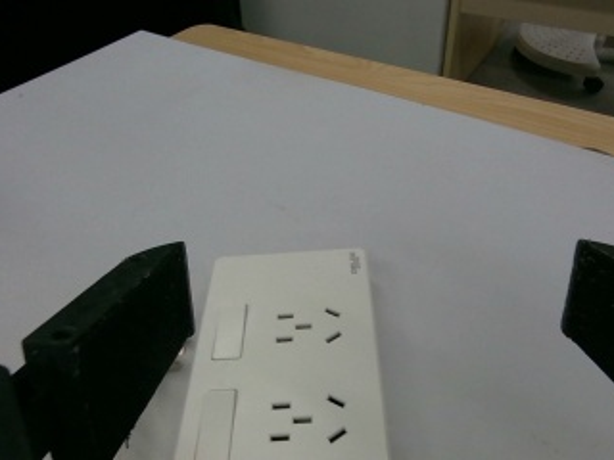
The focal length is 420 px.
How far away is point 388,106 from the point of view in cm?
37.8

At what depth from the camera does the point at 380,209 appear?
28.5 centimetres

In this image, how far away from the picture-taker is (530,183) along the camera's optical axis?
0.945 feet

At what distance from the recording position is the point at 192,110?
0.408 meters

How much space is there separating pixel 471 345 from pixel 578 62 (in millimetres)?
1618

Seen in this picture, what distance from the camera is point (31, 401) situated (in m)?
0.061

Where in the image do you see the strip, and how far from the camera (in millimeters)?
(290, 365), 188 millimeters

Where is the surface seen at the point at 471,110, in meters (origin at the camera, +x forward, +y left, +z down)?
(0.393, -0.160, -0.117)

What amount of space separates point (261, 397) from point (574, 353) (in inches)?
6.10

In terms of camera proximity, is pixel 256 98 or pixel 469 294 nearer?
pixel 469 294

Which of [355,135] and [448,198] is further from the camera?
[355,135]

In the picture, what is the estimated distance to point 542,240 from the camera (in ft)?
0.822

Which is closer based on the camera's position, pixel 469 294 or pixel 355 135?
pixel 469 294

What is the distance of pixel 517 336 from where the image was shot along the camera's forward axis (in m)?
0.209

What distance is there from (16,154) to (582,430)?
0.457 m

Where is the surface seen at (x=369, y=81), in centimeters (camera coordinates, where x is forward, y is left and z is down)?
(44.9, -6.8, -16.2)

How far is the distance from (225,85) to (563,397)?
1.301ft

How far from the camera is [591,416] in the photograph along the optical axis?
0.178m
